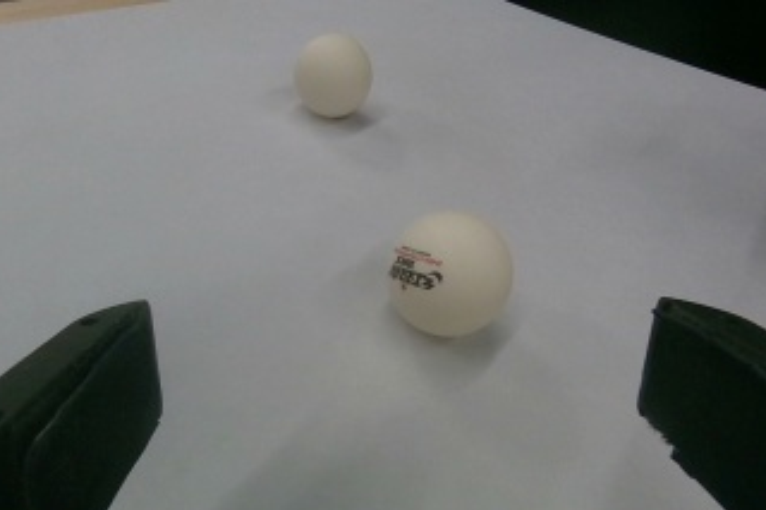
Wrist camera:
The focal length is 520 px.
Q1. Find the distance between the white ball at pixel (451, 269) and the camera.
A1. 150 mm

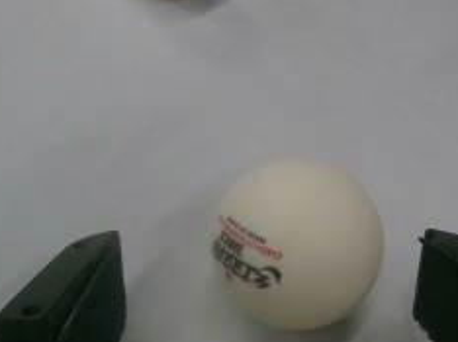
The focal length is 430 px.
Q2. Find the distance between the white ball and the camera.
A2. 84 mm

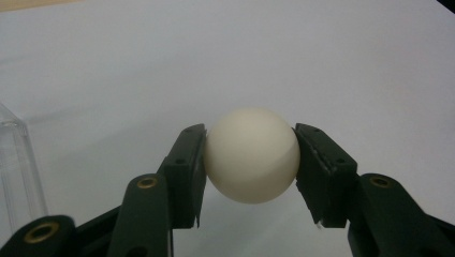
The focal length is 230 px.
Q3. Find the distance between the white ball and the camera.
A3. 72 mm

